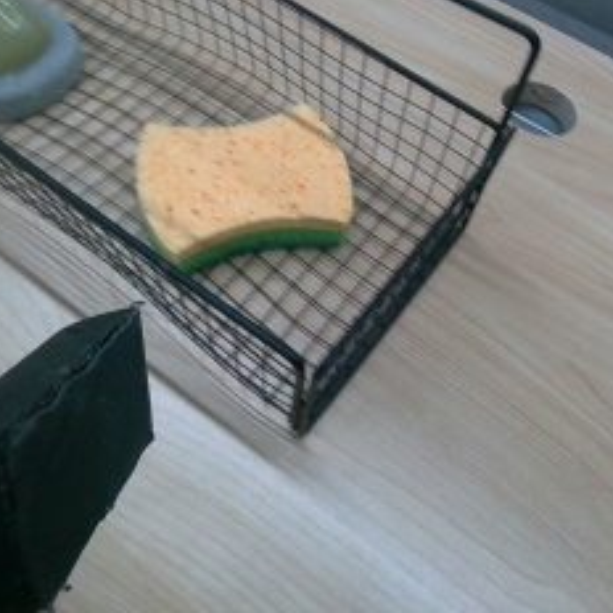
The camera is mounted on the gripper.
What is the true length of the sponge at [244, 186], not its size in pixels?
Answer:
9.7 centimetres.
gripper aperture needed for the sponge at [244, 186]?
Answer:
6.3 centimetres.
